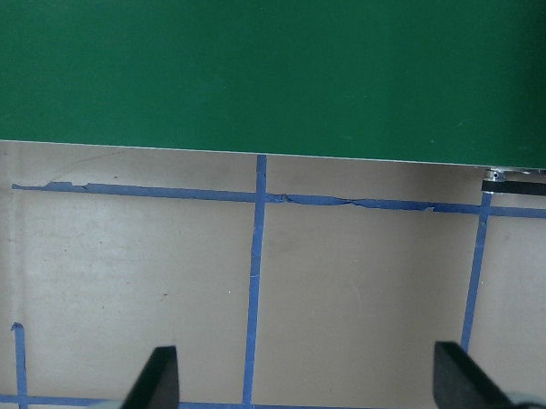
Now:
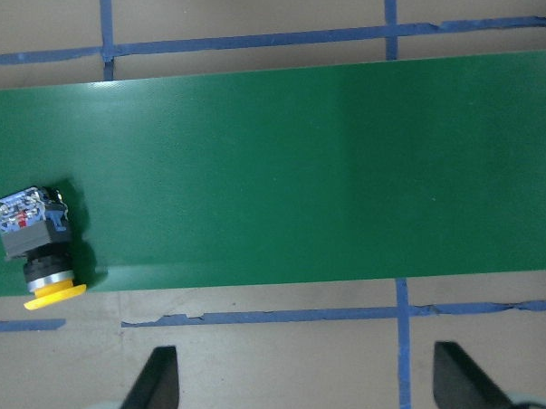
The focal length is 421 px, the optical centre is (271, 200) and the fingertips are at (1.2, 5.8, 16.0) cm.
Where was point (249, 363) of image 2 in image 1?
[125, 229]
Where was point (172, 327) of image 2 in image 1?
[58, 192]
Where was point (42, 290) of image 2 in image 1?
out of view
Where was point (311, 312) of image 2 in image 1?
[183, 191]
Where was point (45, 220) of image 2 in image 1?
out of view
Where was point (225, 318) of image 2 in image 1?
[107, 189]
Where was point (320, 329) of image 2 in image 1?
[189, 206]
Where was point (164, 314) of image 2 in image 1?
[51, 180]
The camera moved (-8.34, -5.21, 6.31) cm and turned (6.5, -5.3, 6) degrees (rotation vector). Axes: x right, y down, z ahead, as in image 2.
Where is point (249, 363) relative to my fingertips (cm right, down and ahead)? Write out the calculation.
Match in image 1: (125, 229)
Lens distortion: small
With the camera's turn undone = (125, 229) rotated by (-6.5, 5.3, -6) degrees = (172, 289)
Shift in x = 172 - 249 = -77 px
Pixels from centre = 172 - 271 = -99 px
Depth = (focal length × move right - pixels from centre × move ahead) / shift = (421 × (-8.34) - (-99) × 6.31) / (-77) = (-3511.14 - (-624.69)) / (-77) = -2886.45 / (-77) = 37.5 cm
Right of the camera = (x - centre x) × depth / focal length = (249 - 271) × 37.5 / 421 = -2.0 cm
Down from the camera = (y - centre y) × depth / focal length = (363 - 200) × 37.5 / 421 = 14.5 cm
From the fingertips = (right, down, depth) - fingertips = (-2.0, 14.5, 37.5) - (1.2, 5.8, 16.0) = (-3.2, 8.7, 21.5) cm
Between the fingers? no
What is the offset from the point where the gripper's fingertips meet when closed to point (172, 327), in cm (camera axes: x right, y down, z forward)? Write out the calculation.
Match in image 1: (58, 192)
Lens distortion: small
With the camera's turn undone = (58, 192) rotated by (-6.5, 5.3, -6) degrees = (106, 259)
Shift in y = 259 - 327 = -68 px
Pixels from centre = 259 - 200 = 59 px
Depth = (focal length × move down - pixels from centre × move ahead) / shift = (421 × (-5.21) - 59 × 6.31) / (-68) = (-2193.41 - 372.29) / (-68) = -2565.7 / (-68) = 37.7 cm
Right of the camera = (x - centre x) × depth / focal length = (172 - 271) × 37.7 / 421 = -8.9 cm
Down from the camera = (y - centre y) × depth / focal length = (327 - 200) × 37.7 / 421 = 11.4 cm
From the fingertips = (right, down, depth) - fingertips = (-8.9, 11.4, 37.7) - (1.2, 5.8, 16.0) = (-10.1, 5.6, 21.7) cm
Between the fingers? no
